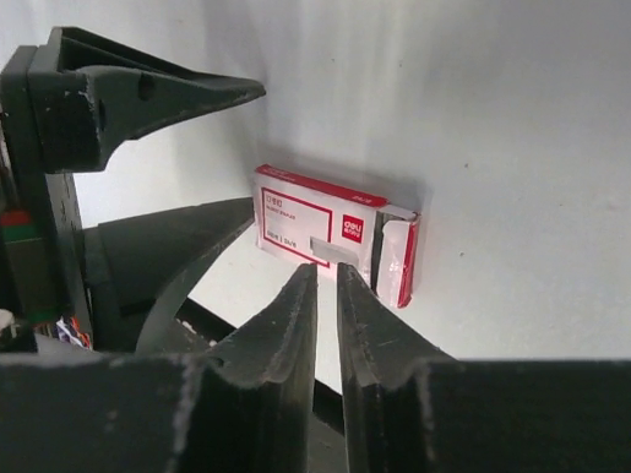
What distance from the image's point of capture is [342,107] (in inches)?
7.08

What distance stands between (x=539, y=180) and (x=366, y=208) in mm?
60

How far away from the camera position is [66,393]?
0.111ft

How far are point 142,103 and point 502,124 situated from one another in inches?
4.26

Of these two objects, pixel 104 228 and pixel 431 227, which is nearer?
pixel 431 227

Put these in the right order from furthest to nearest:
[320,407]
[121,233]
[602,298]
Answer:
[320,407]
[121,233]
[602,298]

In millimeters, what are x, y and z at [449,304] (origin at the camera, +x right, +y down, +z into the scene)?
(49, 25, 174)

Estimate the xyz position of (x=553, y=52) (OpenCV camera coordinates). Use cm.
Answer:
(6.5, -5.0, 12.6)

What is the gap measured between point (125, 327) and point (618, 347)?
15.0 centimetres

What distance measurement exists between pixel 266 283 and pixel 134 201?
130mm

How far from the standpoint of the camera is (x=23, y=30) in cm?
36.6

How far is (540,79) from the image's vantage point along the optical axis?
13.0 cm

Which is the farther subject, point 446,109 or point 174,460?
point 446,109

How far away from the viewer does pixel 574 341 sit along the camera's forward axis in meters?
0.149

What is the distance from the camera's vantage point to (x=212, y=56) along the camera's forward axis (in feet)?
0.731

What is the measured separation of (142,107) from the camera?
14.3 centimetres

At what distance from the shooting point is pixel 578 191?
0.437 feet

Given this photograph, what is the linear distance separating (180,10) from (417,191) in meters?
0.151

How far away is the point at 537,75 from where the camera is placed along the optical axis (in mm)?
131

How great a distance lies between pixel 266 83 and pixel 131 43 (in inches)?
4.45

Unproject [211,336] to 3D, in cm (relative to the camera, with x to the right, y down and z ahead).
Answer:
(-6.5, 6.3, 30.5)

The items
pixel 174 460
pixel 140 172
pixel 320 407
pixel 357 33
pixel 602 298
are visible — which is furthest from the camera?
pixel 140 172

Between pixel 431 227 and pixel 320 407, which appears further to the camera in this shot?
pixel 320 407
